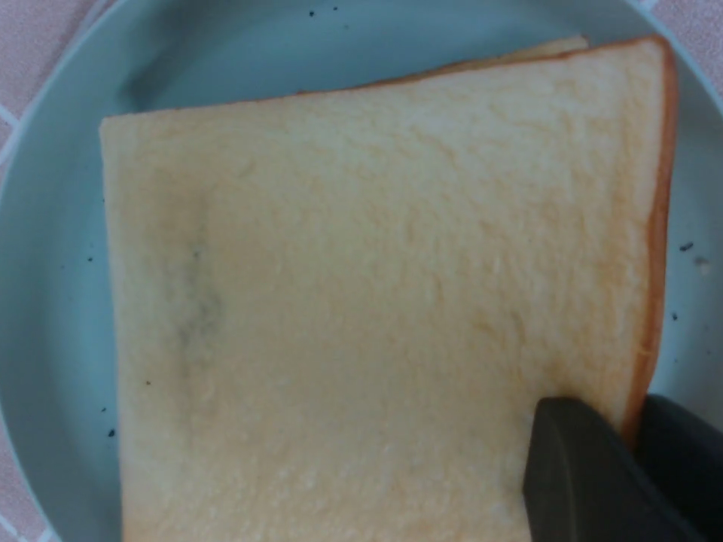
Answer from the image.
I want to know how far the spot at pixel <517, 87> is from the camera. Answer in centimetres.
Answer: The depth is 12.5 centimetres.
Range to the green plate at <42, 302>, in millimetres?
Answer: About 193 millimetres.
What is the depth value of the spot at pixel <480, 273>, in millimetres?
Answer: 127 millimetres or so.
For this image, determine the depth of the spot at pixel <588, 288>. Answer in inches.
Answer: Somewhere near 4.7 inches.
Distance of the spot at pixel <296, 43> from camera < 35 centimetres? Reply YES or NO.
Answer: YES
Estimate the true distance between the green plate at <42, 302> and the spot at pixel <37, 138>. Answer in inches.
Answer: My estimate is 1.8 inches.
